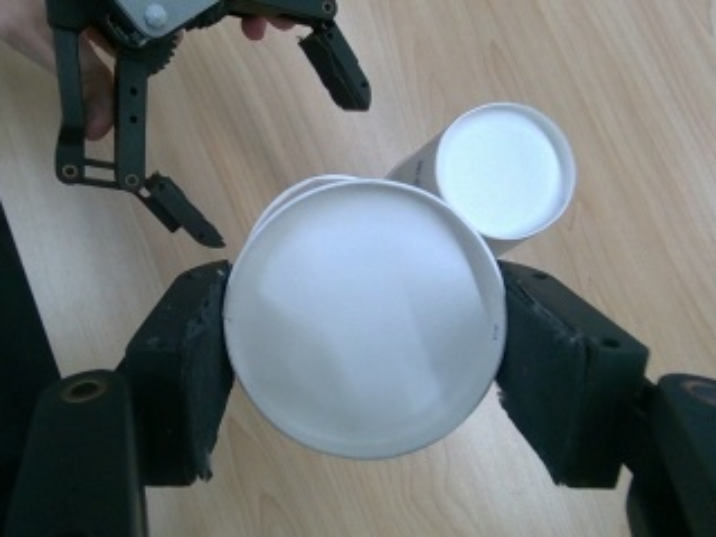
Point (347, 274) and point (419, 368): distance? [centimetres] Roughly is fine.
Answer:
2
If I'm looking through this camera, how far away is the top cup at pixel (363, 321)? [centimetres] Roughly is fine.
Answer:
9
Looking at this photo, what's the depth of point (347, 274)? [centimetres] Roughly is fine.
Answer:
9
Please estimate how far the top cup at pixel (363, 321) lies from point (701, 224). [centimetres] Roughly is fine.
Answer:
39
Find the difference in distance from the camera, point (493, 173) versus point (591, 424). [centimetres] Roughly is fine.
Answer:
12
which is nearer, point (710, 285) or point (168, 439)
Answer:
point (168, 439)
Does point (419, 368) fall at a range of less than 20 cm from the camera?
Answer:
Yes.
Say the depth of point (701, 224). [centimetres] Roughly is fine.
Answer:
38
